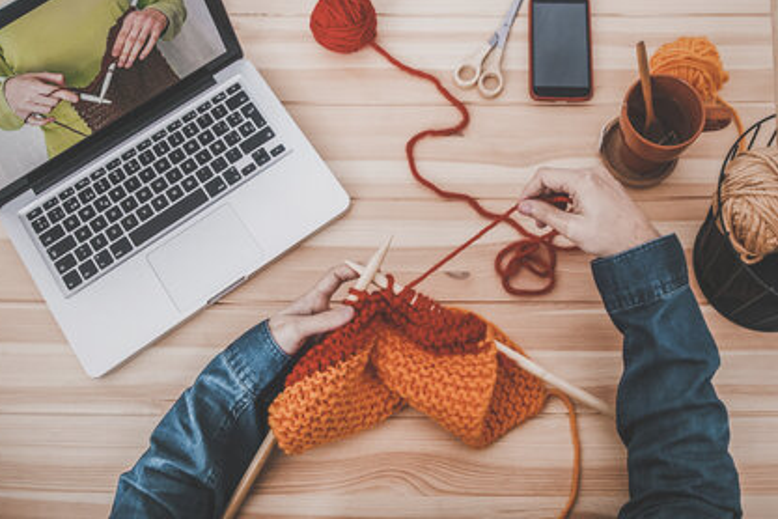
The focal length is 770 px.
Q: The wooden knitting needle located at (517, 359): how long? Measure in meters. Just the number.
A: 0.295
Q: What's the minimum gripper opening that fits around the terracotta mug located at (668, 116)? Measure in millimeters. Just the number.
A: 79
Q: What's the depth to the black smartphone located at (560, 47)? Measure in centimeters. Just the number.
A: 87.9
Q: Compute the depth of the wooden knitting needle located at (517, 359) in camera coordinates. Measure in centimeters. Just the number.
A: 71.2
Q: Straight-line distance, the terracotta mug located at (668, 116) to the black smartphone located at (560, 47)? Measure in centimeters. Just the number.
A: 16.7
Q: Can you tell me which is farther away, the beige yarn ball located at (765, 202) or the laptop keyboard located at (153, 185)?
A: laptop keyboard
